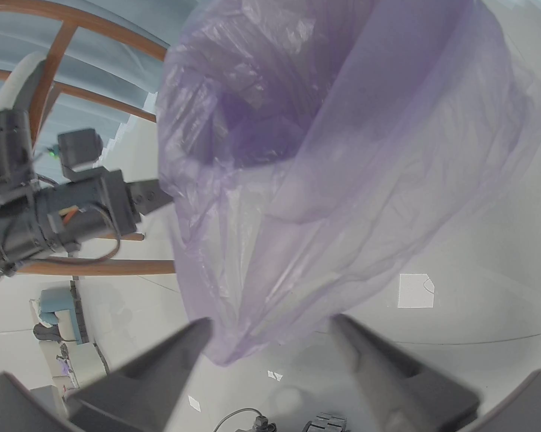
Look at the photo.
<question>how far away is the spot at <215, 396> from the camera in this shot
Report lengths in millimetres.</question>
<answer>407</answer>
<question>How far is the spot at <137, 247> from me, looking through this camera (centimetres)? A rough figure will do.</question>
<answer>67</answer>
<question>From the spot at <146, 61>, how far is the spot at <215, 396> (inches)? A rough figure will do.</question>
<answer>42</answer>
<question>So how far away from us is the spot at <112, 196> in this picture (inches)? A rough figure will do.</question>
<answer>5</answer>
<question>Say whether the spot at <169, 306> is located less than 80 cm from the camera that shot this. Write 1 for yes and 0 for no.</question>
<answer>1</answer>
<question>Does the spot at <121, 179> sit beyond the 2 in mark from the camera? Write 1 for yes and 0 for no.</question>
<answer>1</answer>
